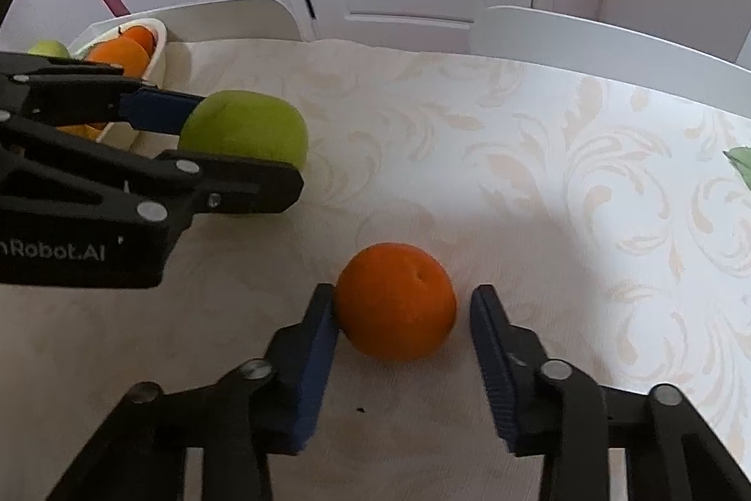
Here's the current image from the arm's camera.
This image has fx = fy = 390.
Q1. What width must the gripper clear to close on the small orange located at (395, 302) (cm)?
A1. Around 3 cm across.

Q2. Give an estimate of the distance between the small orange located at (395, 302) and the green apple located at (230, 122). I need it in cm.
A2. approx 8 cm

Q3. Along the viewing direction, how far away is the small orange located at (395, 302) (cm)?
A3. It's roughly 10 cm from the lens.

